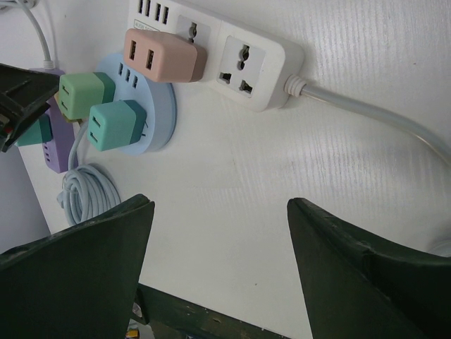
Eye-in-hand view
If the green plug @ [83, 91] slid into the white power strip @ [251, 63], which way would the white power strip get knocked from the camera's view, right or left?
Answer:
Right.
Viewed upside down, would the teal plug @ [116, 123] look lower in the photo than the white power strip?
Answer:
No.
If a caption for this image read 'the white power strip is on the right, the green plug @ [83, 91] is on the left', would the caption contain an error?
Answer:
No.
